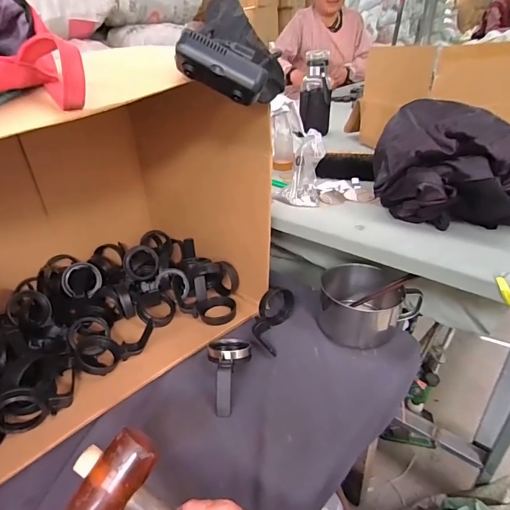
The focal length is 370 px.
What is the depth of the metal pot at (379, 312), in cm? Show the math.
Opposite edges: (319, 304), (421, 304)
True size ≈ 18.1 cm
Apparent size = 421 − 319 = 102 px
Distance = focal length × true size / apparent size = 370 × 18.1 / 102 = 65.7 cm
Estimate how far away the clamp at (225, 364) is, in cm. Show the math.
Opposite edges: (218, 339), (229, 415)
True size ≈ 12.2 cm
Apparent size = √((229 − 218)² + (415 − 339)²) = 77 px
Distance = focal length × true size / apparent size = 370 × 12.2 / 77 = 58.6 cm
